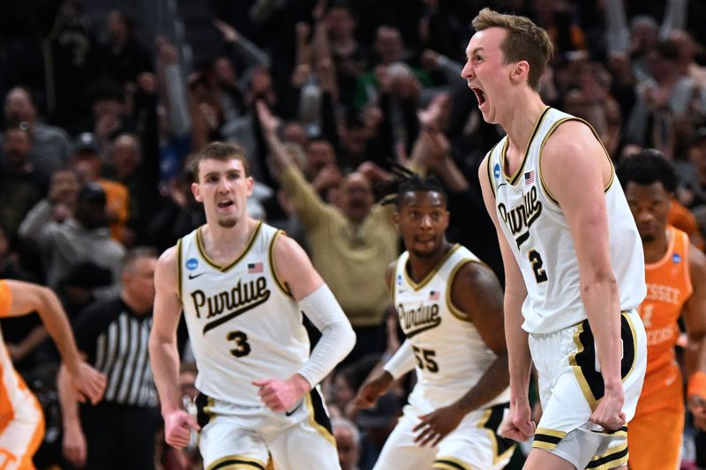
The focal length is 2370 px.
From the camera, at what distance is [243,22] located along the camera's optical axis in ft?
94.5

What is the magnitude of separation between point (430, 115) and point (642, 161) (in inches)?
306

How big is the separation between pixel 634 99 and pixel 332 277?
5.36 meters

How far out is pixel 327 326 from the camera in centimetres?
1154

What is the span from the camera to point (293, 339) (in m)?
11.8

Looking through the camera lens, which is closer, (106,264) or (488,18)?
(488,18)

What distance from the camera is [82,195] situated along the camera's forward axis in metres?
19.0

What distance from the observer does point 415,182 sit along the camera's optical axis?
505 inches

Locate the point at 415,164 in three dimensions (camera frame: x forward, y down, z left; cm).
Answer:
(1937, -58, -51)

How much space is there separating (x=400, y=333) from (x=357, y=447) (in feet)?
8.41

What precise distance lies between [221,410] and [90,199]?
24.8 feet

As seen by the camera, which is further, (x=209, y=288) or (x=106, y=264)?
(x=106, y=264)

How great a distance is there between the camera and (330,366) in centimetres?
1134

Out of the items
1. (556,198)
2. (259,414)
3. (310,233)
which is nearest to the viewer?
(556,198)

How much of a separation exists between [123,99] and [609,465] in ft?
52.1

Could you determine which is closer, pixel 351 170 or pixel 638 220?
pixel 638 220

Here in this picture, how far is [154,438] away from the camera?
56.0 feet

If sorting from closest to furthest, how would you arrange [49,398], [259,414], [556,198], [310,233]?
[556,198], [259,414], [49,398], [310,233]

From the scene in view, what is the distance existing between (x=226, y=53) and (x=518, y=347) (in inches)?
771

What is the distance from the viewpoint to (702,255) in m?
12.2

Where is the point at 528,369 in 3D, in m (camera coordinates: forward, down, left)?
(9.25, 0.52, -0.68)

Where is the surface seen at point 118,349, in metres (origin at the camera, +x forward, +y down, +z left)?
(16.97, 0.82, 1.68)

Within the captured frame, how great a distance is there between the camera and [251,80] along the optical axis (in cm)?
2355
